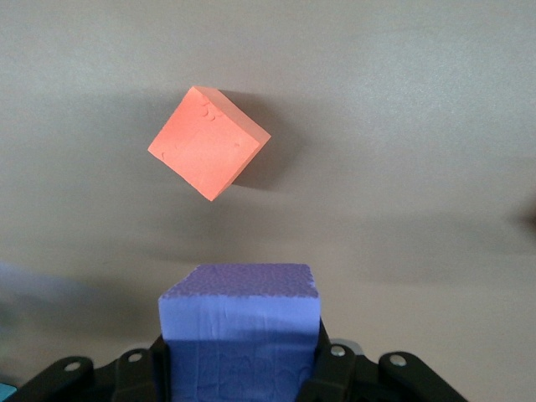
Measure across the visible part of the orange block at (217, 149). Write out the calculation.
Real size ≈ 6.3 cm
Edges: (173, 112), (242, 170)
Apparent size = √((242 − 173)² + (170 − 112)²) = 90 px
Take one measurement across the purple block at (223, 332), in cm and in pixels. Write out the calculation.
Real size ≈ 5.8 cm
Edges: (162, 332), (317, 332)
Apparent size = 317 − 162 = 155 px
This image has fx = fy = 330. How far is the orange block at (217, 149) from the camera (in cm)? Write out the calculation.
Distance = focal length × real size ÷ apparent size = 330 × 6.3 ÷ 90 = 23.1 cm
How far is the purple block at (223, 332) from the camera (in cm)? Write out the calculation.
Distance = focal length × real size ÷ apparent size = 330 × 5.8 ÷ 155 = 12.3 cm
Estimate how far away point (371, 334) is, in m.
0.327
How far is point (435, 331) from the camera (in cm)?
31.5
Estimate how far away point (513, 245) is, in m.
0.281
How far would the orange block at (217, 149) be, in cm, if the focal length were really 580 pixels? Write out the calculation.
Distance = focal length × real size ÷ apparent size = 580 × 6.3 ÷ 90 = 40.6 cm
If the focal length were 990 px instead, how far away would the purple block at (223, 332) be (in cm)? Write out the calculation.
Distance = focal length × real size ÷ apparent size = 990 × 5.8 ÷ 155 = 37.0 cm
